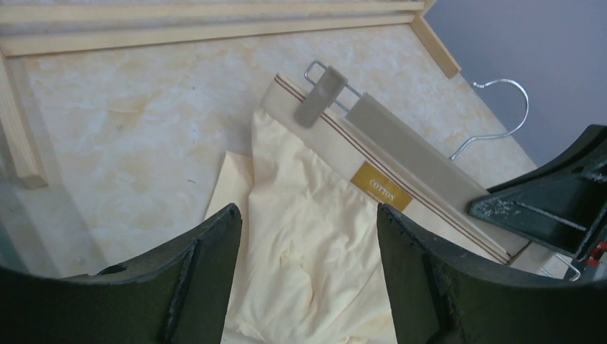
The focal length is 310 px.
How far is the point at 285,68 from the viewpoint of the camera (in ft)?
1.32

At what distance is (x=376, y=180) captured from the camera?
27.6 centimetres

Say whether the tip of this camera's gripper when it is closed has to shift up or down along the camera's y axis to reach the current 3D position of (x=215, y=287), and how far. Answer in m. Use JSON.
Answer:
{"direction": "down", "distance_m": 0.021}

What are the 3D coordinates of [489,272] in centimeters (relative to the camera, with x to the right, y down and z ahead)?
(4.1, 2.3, 6.9)

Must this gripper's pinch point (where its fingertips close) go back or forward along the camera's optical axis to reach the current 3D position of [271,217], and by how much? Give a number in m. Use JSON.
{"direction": "forward", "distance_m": 0.137}

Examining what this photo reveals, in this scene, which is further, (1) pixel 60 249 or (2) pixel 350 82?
(2) pixel 350 82

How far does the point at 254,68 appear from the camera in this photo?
383mm

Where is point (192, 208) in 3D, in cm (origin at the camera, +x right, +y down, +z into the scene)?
(-10.6, 3.4, 28.2)

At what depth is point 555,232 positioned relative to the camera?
0.24 meters

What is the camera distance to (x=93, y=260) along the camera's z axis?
236mm

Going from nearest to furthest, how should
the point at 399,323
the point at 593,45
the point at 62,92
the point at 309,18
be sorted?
the point at 399,323 < the point at 62,92 < the point at 309,18 < the point at 593,45

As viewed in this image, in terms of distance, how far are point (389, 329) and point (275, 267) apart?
12.7 cm

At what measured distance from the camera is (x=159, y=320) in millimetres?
70

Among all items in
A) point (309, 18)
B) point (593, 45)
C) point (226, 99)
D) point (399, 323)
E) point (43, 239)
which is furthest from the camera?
point (593, 45)

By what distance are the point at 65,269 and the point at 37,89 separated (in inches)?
6.47

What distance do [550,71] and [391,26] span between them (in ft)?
0.94

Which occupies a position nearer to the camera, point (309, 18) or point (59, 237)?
point (59, 237)

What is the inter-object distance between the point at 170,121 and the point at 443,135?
38.4cm

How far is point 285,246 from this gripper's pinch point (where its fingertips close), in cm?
14.6

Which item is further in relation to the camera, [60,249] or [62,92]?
[62,92]

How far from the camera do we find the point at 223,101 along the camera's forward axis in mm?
344

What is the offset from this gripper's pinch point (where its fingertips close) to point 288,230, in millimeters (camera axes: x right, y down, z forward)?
(-19, 35, 138)

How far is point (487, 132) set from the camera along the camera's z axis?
1.724 ft

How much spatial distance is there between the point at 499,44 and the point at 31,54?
68.7cm

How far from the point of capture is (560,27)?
499 millimetres

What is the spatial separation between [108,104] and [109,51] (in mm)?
65

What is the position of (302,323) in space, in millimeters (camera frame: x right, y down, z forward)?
(-5, 132, 269)
